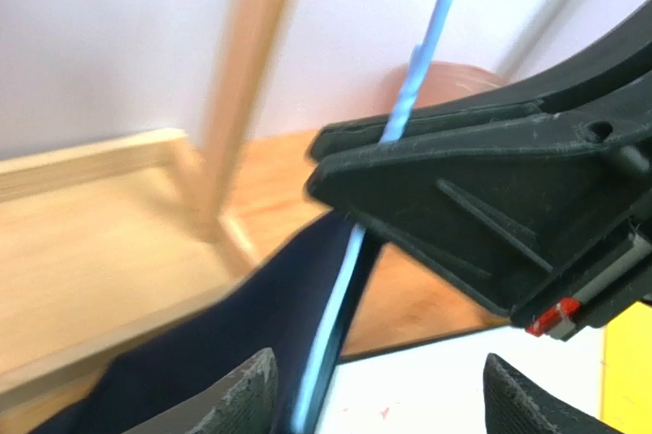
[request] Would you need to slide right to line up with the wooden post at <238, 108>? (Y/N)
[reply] N
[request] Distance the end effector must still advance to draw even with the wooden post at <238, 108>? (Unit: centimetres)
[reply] The along-axis distance from the fingertips to the wooden post at <238, 108> works out to 34.8 cm.
